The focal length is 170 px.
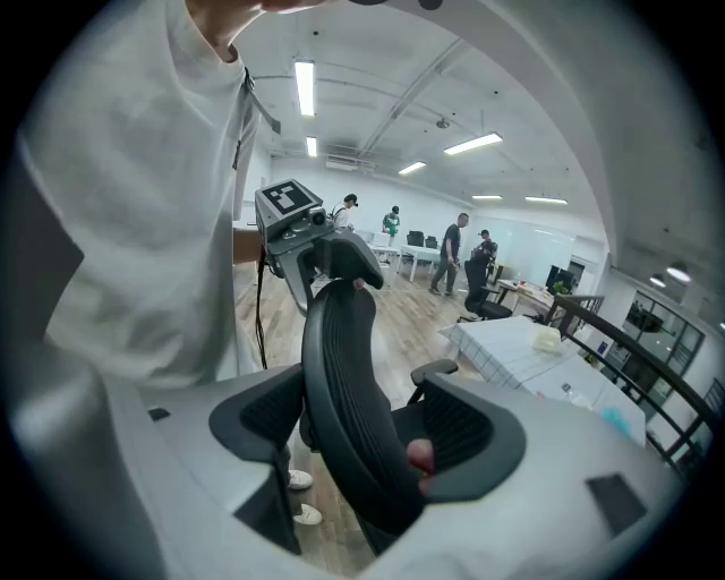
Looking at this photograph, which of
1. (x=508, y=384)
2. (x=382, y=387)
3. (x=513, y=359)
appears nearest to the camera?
(x=508, y=384)

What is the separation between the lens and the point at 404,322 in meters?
2.649

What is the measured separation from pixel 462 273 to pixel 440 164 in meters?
4.256

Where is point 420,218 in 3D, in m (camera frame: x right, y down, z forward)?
(2.381, -2.811, 6.566)

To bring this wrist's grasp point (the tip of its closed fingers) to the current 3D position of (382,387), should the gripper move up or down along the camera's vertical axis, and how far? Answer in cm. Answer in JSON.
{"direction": "down", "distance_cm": 92.4}

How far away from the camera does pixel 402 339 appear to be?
224.1 centimetres

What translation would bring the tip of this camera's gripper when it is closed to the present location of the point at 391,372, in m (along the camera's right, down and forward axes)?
(0.310, 0.859, 1.590)

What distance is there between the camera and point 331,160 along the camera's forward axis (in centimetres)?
513.2

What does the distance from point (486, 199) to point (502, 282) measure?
6376 mm

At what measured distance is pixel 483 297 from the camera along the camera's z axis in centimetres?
216.6

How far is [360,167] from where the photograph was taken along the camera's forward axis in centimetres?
547.4

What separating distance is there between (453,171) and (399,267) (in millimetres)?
4836

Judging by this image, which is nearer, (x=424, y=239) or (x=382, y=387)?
(x=382, y=387)

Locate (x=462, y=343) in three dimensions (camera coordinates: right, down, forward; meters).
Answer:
(0.646, 0.372, 0.987)

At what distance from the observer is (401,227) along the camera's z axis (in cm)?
656.4

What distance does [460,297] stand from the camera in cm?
393.9

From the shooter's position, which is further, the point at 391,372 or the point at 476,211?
the point at 476,211

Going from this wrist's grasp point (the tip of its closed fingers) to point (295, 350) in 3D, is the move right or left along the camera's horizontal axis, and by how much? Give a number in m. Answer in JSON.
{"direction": "left", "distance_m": 0.738}

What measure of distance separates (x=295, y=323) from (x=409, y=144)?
5.993 meters

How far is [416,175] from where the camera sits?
19.605 feet

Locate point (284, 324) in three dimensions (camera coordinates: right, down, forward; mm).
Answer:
(-1042, 511, 2147)

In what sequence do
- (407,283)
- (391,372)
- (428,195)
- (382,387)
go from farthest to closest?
(428,195)
(407,283)
(391,372)
(382,387)

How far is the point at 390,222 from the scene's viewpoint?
540.8cm

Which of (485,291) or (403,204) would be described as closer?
(485,291)

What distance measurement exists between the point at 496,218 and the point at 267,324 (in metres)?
8.730

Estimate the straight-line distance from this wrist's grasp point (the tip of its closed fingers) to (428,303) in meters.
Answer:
3.615

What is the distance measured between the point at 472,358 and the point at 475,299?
180.6 cm
